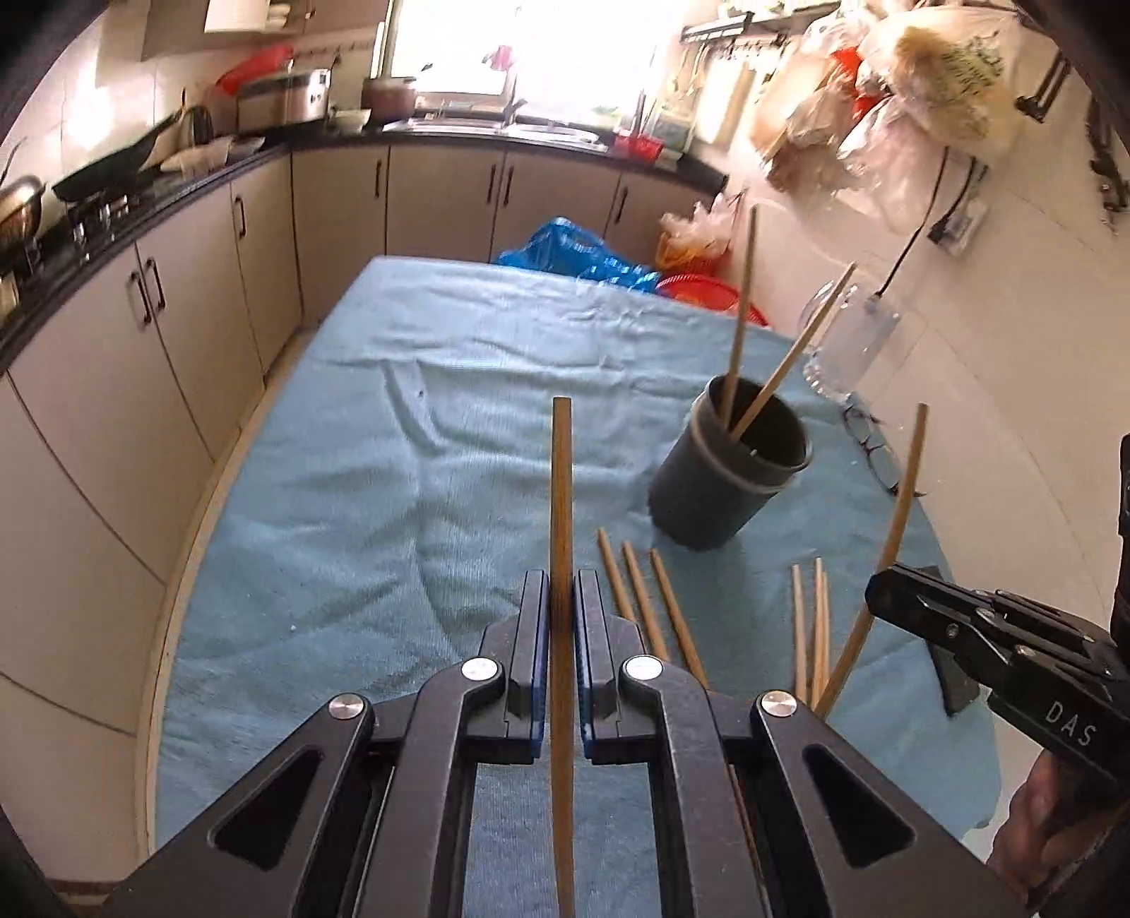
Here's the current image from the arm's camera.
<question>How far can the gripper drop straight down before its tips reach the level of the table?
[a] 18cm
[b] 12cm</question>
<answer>b</answer>
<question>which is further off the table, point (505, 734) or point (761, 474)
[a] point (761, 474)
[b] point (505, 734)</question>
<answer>b</answer>
